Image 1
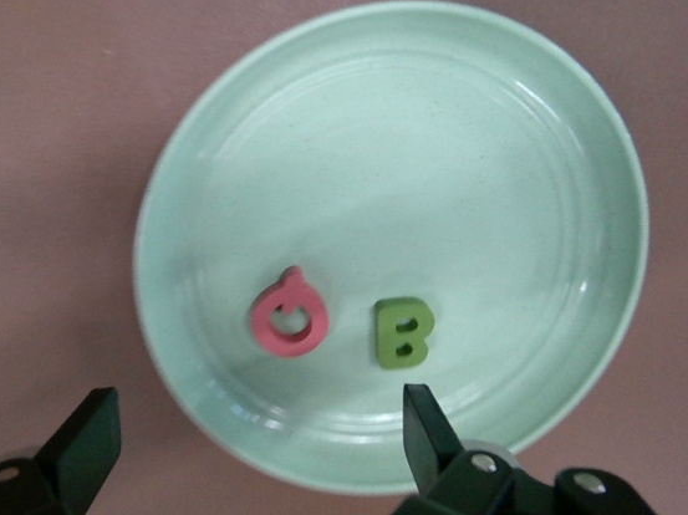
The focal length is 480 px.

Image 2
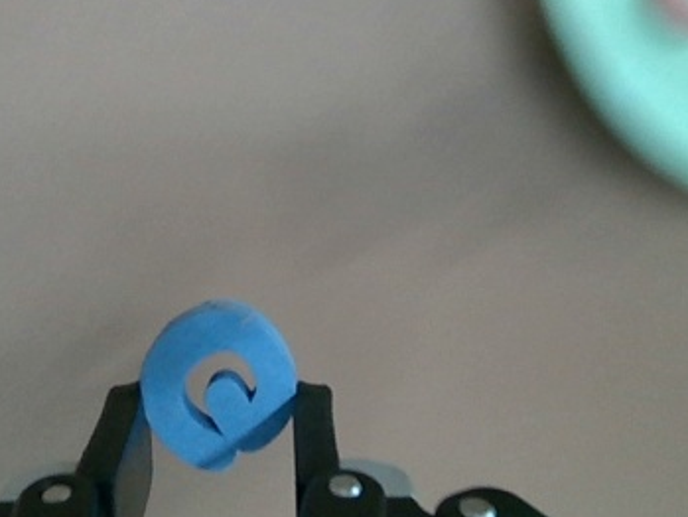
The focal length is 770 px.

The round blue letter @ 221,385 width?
I'd put it at 3.1 centimeters.
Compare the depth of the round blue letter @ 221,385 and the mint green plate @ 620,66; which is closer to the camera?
The closer one is the round blue letter.
